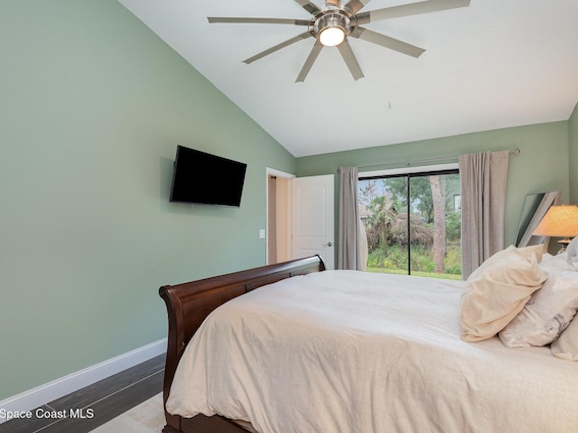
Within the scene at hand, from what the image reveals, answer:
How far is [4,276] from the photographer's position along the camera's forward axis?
187 centimetres

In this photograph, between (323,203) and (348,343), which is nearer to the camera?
(348,343)

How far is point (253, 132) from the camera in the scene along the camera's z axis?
4.06 metres

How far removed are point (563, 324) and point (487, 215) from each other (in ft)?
9.67

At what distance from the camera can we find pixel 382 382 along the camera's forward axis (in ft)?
3.58

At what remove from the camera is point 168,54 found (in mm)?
2939

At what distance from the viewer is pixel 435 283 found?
2171 millimetres

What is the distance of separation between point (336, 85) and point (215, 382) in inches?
117

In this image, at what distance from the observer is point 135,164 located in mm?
2641

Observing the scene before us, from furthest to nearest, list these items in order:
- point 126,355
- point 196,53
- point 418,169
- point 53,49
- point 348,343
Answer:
point 418,169, point 196,53, point 126,355, point 53,49, point 348,343

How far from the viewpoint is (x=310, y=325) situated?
1331 mm

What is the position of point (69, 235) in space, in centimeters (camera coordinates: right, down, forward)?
(-163, 14, 219)

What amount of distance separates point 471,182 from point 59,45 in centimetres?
436

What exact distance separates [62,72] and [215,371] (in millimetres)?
2336

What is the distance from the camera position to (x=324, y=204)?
15.1ft

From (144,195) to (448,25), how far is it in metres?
2.89

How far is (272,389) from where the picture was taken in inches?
51.0

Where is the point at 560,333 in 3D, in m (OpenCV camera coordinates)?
(0.99, 0.43, 1.10)

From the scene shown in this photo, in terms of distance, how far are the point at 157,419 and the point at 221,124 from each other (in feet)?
9.55

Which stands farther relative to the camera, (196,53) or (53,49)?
(196,53)

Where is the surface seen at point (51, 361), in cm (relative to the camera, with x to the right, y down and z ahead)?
(-167, 102, 206)

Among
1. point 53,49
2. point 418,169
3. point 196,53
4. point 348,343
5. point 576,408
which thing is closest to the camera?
point 576,408

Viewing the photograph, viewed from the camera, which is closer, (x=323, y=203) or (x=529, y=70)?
(x=529, y=70)
